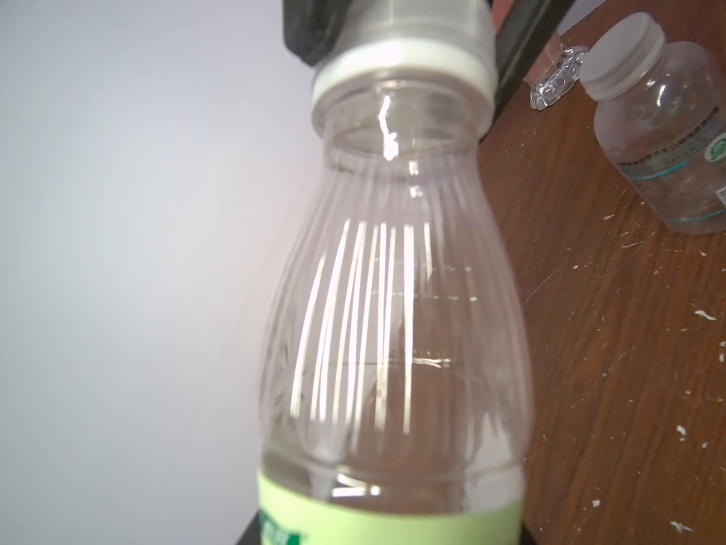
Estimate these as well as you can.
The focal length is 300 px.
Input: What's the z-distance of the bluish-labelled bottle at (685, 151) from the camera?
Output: 0.204 m.
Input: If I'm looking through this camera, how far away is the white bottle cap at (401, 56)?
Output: 0.058 m.
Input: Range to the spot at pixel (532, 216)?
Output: 0.429 m.
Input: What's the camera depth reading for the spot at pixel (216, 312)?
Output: 0.524 m.
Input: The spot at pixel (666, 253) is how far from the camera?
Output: 0.267 m.
